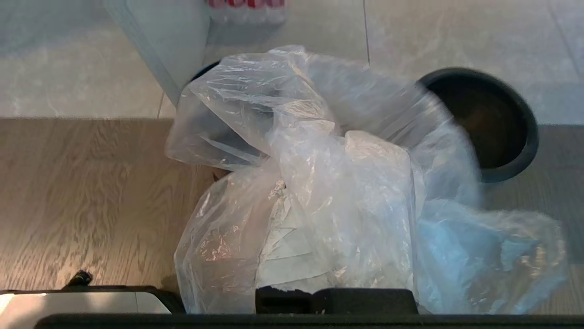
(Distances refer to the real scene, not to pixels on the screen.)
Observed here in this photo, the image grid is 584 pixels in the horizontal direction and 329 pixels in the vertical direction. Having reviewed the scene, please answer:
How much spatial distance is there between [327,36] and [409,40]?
262 mm

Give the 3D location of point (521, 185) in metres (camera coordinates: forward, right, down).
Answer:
(0.736, 0.580, 0.047)

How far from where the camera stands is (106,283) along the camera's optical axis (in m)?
0.660

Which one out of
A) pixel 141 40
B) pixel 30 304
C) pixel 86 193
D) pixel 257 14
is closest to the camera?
pixel 30 304

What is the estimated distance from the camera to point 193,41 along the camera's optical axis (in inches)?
32.01

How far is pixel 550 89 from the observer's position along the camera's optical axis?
849mm

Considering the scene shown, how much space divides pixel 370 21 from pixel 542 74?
539 mm

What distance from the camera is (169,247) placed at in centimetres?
68.7

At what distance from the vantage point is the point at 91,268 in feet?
2.206

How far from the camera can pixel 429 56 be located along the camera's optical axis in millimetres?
898

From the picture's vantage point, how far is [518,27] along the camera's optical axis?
3.102 feet

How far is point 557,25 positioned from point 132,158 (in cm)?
137.3

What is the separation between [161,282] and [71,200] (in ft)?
1.067

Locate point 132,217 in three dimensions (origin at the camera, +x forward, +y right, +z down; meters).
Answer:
(0.717, -0.391, 0.123)

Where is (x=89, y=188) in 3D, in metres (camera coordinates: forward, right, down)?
(0.748, -0.519, 0.054)

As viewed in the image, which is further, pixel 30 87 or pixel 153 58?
pixel 30 87

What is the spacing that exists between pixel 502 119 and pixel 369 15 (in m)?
0.641

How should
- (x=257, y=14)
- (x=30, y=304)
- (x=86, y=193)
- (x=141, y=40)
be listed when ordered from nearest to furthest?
(x=30, y=304), (x=141, y=40), (x=86, y=193), (x=257, y=14)

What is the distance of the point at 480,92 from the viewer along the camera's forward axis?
50.1cm

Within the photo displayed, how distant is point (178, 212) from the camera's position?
0.719 meters

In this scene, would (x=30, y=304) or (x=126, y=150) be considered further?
(x=126, y=150)

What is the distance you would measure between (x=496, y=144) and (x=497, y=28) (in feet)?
2.246

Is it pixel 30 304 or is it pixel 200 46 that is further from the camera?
pixel 200 46
